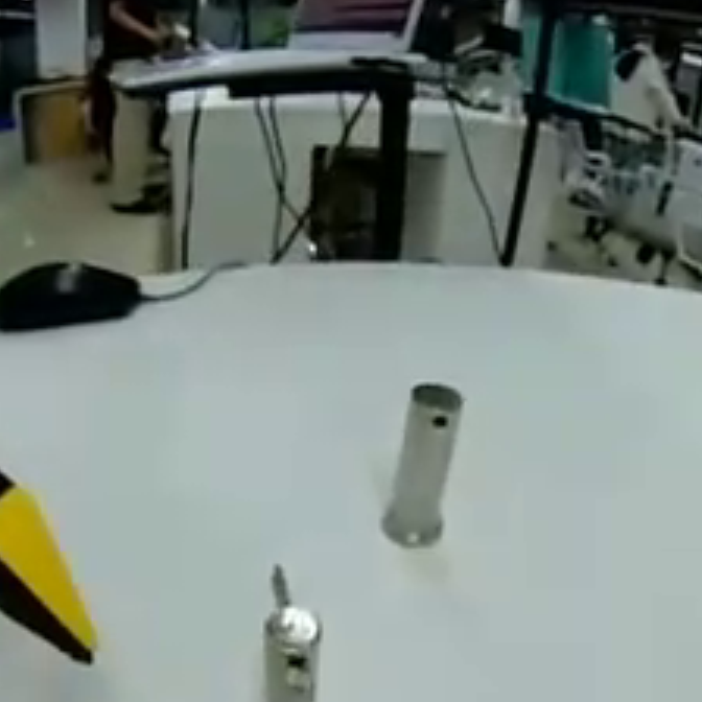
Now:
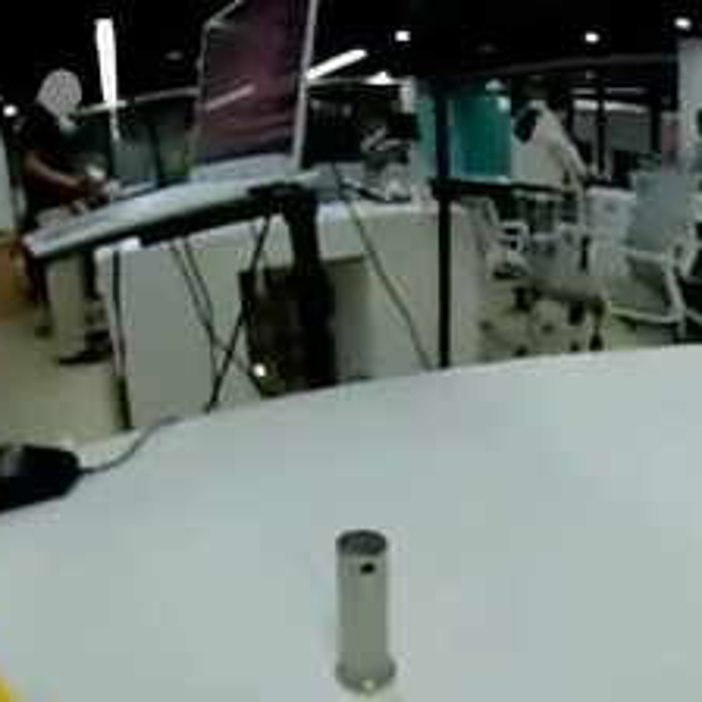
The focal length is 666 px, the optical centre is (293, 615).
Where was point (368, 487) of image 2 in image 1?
[433, 358]
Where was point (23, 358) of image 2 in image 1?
[77, 200]
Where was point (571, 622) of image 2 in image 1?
[616, 524]
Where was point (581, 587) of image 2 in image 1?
[628, 495]
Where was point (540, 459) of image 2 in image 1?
[603, 369]
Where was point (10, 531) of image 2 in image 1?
[64, 346]
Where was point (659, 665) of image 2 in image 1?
[693, 585]
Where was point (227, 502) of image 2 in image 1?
[288, 349]
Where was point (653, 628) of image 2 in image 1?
[692, 549]
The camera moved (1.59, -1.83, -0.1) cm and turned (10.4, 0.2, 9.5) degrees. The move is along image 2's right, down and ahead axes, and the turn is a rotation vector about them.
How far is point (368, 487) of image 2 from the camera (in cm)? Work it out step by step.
Same point in image 1: (433, 358)
Lens distortion: too large to triangulate
Depth by eye ~ 40.2 cm
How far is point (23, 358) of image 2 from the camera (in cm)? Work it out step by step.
Same point in image 1: (77, 200)
Lens distortion: too large to triangulate
Depth by eye ~ 369.2 cm
